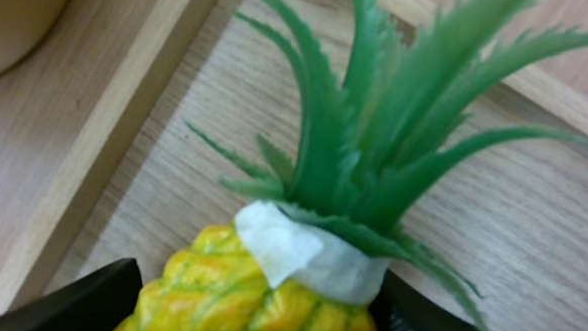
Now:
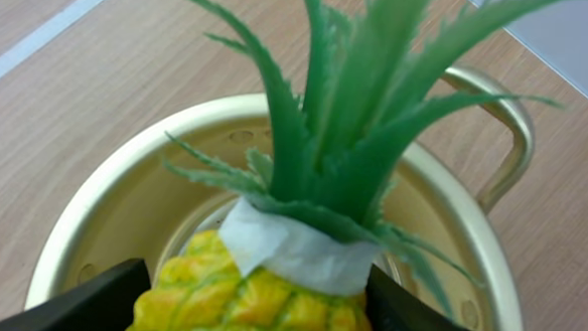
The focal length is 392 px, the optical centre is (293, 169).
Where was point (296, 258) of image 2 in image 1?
moved
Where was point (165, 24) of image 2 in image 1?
out of view
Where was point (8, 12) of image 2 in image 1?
out of view
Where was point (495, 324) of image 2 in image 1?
out of view
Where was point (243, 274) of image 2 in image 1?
moved
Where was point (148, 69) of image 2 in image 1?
out of view
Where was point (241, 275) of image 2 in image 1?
moved
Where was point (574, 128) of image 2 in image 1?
out of view
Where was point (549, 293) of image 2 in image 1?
out of view
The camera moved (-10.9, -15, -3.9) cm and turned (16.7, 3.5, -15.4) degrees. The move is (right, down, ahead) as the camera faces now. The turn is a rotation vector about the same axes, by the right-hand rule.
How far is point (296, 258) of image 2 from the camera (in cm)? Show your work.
In image 1: it moved, so can't triangulate
Depth ≈ 8.0 cm
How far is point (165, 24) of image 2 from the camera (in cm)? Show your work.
In image 1: out of view, so can't triangulate
Depth ≈ 23.4 cm
